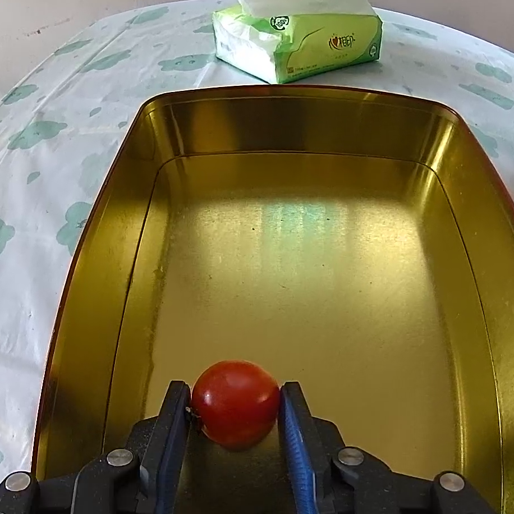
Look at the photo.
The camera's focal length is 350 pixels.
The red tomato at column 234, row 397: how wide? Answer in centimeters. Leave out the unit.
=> 3.0
